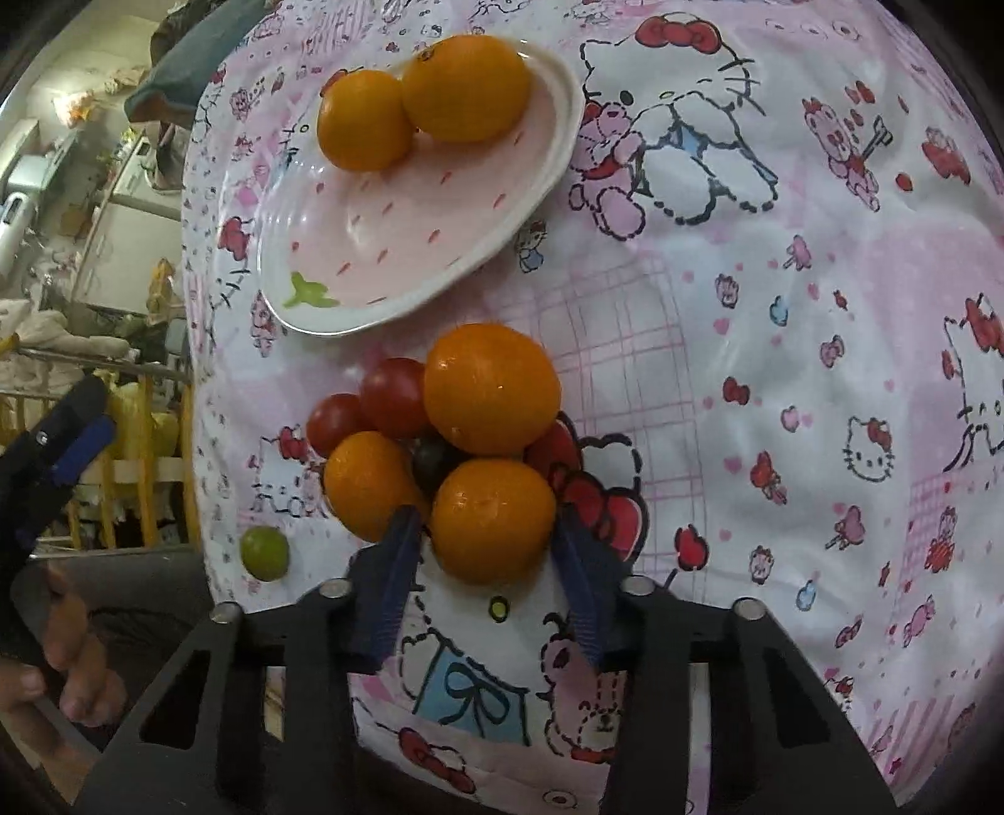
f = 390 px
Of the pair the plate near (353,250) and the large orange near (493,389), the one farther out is the plate.
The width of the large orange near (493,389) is 4 centimetres.
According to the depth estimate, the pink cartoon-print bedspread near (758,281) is 9 centimetres from the camera.
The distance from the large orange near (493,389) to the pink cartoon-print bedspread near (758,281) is 9 centimetres.
